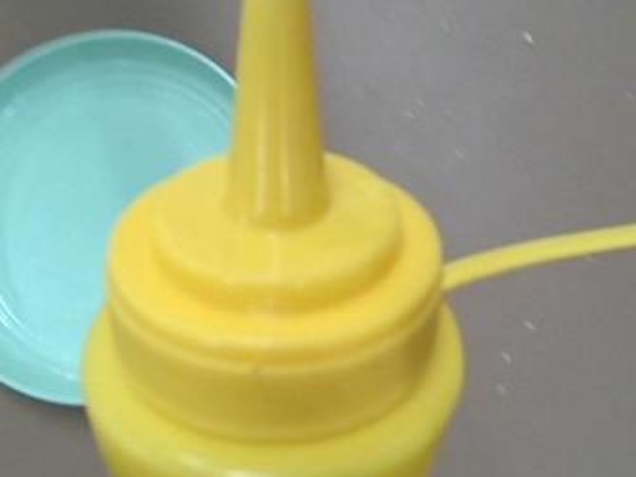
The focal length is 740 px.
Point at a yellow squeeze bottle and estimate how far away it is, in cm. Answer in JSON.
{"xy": [272, 369], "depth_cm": 7.5}
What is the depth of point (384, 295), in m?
0.080
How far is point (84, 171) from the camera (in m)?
0.411
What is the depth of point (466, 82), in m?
0.402
